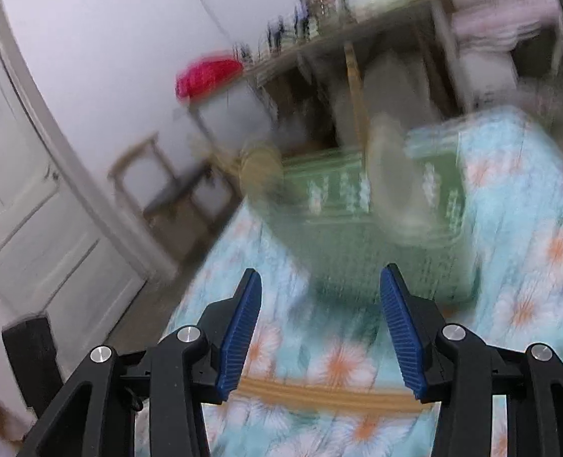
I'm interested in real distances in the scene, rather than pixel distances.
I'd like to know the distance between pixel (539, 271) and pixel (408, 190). 168 millimetres.
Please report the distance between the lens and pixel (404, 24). 1436 millimetres.
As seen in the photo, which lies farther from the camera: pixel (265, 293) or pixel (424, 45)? Pixel (424, 45).
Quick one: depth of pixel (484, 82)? 1305 millimetres.
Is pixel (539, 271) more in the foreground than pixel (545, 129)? Yes.
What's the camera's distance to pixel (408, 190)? 161 millimetres.
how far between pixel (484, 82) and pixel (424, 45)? 402 millimetres.
